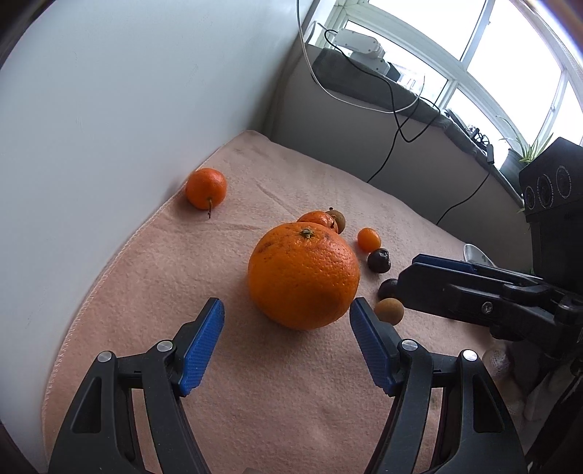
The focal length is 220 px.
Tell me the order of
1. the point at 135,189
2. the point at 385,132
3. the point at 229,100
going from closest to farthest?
the point at 135,189 < the point at 229,100 < the point at 385,132

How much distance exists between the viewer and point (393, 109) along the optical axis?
0.359 metres

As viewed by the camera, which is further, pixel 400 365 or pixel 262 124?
pixel 262 124

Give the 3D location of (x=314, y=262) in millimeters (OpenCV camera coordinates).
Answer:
(15, 11, 121)

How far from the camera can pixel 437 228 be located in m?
0.359

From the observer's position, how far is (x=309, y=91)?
1.262 ft

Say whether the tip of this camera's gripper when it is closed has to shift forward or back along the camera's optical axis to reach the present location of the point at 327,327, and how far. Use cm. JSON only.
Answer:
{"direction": "forward", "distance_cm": 2.3}

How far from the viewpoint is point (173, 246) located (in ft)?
0.501

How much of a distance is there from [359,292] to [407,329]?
62 mm

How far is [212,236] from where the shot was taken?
0.174m

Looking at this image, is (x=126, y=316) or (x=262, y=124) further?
(x=262, y=124)

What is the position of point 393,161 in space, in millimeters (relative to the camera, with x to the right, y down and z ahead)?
(237, -181, 437)

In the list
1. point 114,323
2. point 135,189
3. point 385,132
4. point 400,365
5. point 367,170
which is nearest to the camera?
point 400,365

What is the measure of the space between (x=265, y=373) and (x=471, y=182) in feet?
2.033

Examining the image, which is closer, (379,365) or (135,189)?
(379,365)

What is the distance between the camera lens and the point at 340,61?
32.6cm

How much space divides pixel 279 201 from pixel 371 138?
1.046 feet

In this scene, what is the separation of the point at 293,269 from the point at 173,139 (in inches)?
5.12

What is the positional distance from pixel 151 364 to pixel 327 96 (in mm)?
489

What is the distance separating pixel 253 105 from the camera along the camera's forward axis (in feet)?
1.010

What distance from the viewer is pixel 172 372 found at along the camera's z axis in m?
0.063

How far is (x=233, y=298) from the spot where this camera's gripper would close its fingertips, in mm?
39

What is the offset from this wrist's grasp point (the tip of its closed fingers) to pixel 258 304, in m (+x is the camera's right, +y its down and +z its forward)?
(-0.017, 0.003, 0.001)

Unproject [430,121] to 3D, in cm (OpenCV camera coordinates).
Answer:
(30.5, -25.5, 35.2)

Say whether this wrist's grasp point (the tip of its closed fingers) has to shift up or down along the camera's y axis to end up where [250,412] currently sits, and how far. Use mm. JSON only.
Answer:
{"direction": "down", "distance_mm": 60}

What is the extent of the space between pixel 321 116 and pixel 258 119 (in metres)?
0.133

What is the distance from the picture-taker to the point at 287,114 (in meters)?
0.428
